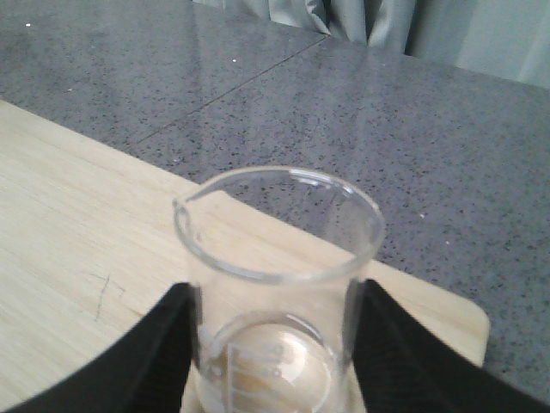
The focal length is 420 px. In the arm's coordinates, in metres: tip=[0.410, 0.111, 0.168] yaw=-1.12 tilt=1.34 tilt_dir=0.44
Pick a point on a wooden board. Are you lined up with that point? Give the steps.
Wooden board: at (92, 253)
Where the gripper would land if it went straight down: (273, 409)
Error right in the picture: about -0.073 m
Error up in the picture: about 0.050 m
Picture right, in the arm's axes = (cos(yaw), sin(yaw)) = (cos(-1.12), sin(-1.12)) = (0.436, -0.900)
Picture up, in the arm's axes = (-sin(yaw), cos(yaw)) = (0.900, 0.436)
Move = error right * picture right + error up * picture up = -0.073 * (0.436, -0.900) + 0.050 * (0.900, 0.436) = (0.013, 0.087) m
Target = tip + move = (0.410, 0.111) + (0.013, 0.087) = (0.423, 0.198) m
Distance to move = sqrt(0.013^2 + 0.087^2) = 0.088 m
Lined up (within 0.02 m)? 0.088 >= 0.02, so no
